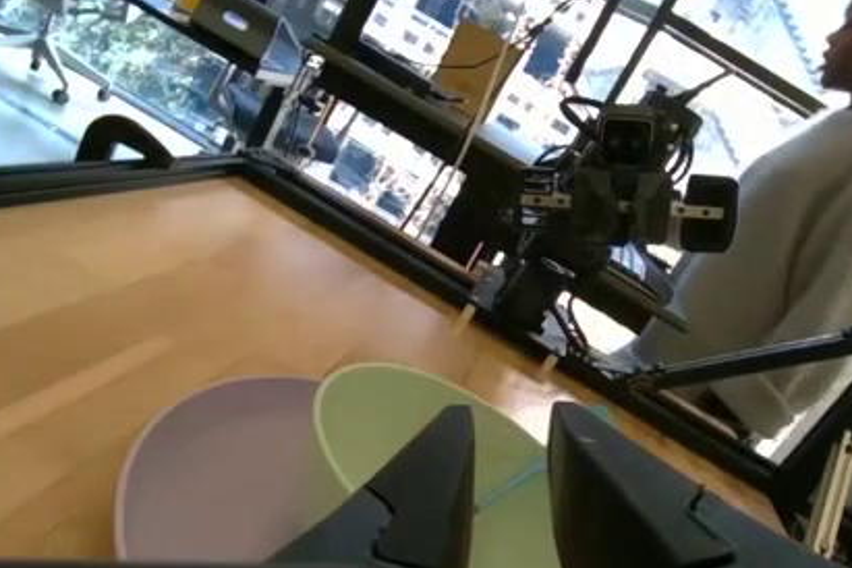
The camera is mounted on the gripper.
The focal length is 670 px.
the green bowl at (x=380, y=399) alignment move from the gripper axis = Left: 5 cm / down: 10 cm.
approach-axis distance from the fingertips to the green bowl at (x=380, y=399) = 22 cm.
